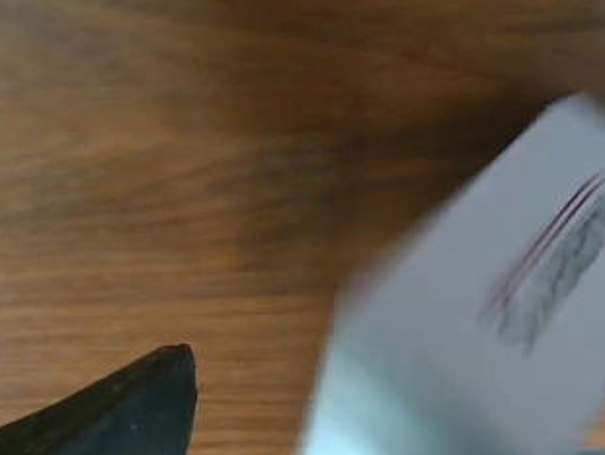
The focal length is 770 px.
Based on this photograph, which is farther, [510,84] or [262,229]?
[262,229]

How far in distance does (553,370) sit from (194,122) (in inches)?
2.69

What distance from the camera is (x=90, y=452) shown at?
0.333ft

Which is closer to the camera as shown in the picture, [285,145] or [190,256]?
[285,145]

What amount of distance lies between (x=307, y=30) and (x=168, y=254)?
65 mm

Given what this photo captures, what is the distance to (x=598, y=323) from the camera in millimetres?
100

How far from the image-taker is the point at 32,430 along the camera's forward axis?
0.102m

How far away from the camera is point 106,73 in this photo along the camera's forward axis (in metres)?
0.120

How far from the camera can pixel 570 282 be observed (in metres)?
0.102

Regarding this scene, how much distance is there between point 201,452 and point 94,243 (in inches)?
4.84

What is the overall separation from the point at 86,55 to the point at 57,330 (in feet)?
0.294

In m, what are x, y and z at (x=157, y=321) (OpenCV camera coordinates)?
(-0.033, 0.022, 0.182)

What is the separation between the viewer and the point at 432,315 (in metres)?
0.100

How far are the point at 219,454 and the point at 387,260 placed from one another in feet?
0.421

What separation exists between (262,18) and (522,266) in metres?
0.050

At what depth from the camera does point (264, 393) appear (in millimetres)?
218

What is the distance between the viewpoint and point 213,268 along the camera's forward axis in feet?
0.538

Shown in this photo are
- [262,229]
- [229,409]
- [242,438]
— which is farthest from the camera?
[242,438]

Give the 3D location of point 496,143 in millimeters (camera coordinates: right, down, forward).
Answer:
(33, -14, 130)

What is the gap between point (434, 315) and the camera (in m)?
0.100

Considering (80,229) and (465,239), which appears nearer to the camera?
(465,239)

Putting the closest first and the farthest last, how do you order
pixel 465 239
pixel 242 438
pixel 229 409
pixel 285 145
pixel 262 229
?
1. pixel 465 239
2. pixel 285 145
3. pixel 262 229
4. pixel 229 409
5. pixel 242 438

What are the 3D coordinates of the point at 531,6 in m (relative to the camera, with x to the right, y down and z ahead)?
(0.032, -0.031, 0.106)
